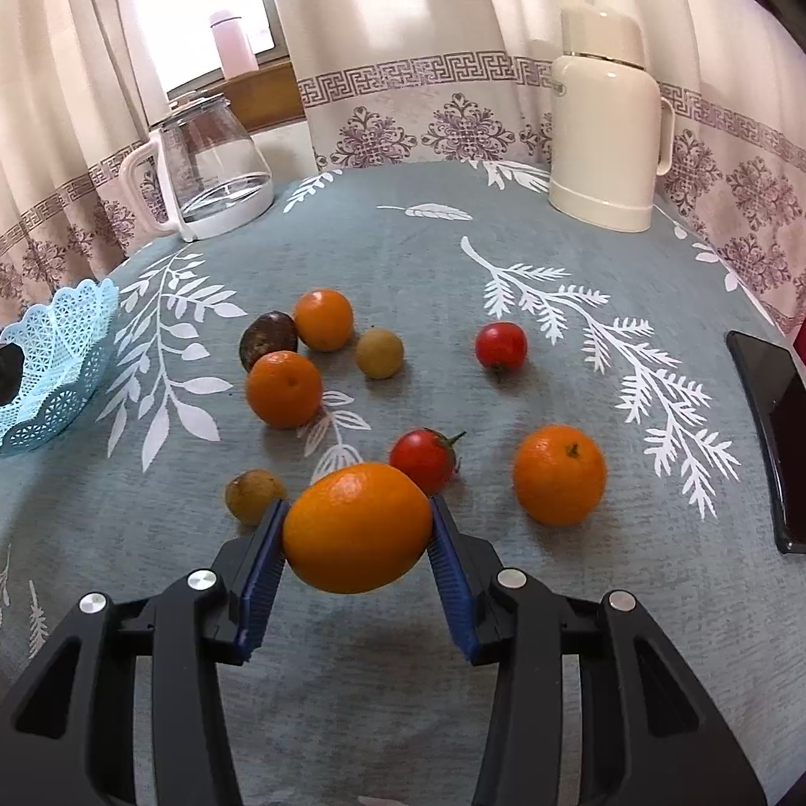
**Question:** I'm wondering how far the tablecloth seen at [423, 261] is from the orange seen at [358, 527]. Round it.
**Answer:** Estimated: 25 cm.

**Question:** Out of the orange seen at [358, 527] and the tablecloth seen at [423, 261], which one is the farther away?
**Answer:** The tablecloth, it's more distant.

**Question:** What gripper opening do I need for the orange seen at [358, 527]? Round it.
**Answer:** It measures about 4 cm.

